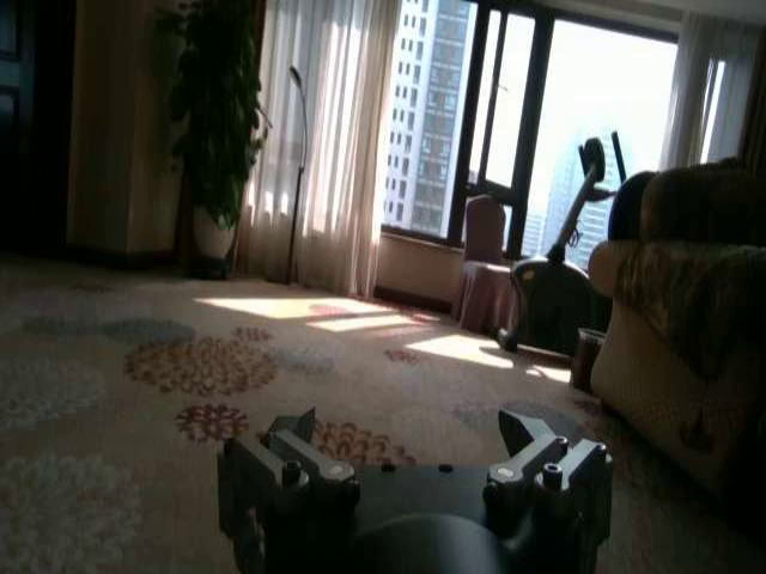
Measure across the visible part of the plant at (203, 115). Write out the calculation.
Physical size ≈ 64.7 cm
Opposite edges: (171, 119), (260, 109)
Apparent size = √((260 - 171)² + (119 - 109)²) = 90 px
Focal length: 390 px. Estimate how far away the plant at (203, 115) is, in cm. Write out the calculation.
Distance from the camera = focal length · physical size / apparent size = 390 · 64.7 / 90 = 280.4 cm
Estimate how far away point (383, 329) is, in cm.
266.6
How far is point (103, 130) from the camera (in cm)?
272.2
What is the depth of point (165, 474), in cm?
94.2
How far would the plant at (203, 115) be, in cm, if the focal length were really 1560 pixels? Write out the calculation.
Distance from the camera = focal length · physical size / apparent size = 1560 · 64.7 / 90 = 1121.5 cm
